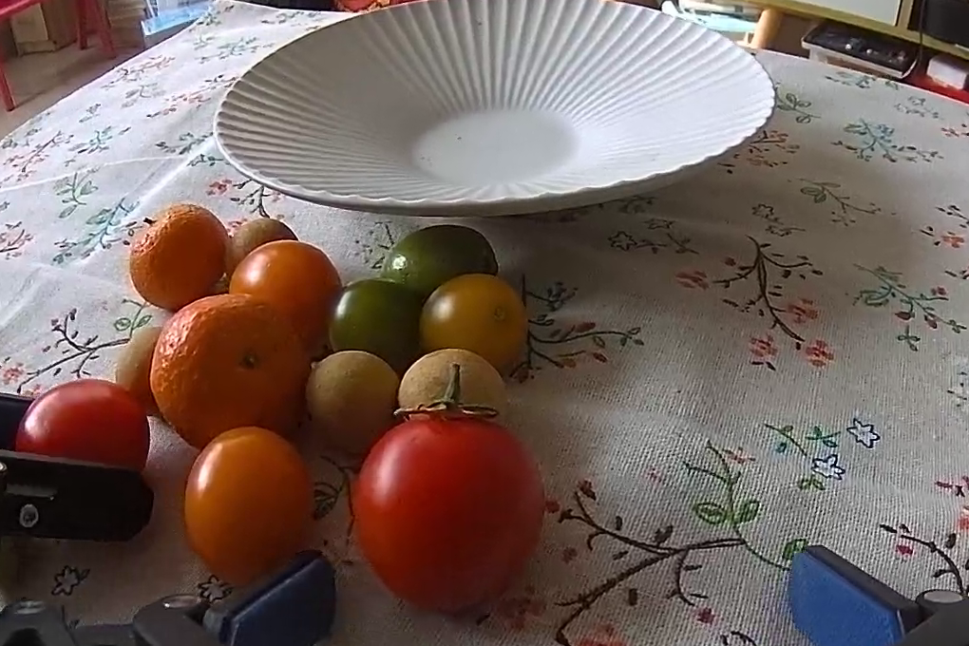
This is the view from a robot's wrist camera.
Set the gripper width for the stemmed red tomato: how wide is it (mm)? Answer in JSON.
Answer: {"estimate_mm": 39}
Which sits closer to the camera, the white ribbed plate or the stemmed red tomato, in this frame? Answer in JSON.
Answer: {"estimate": "stemmed red tomato"}
If you stretched a string from the stemmed red tomato @ (451, 499) straight to the white ribbed plate @ (337, 81), how long would it be (mm)? Answer in JSON.
Answer: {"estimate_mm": 224}
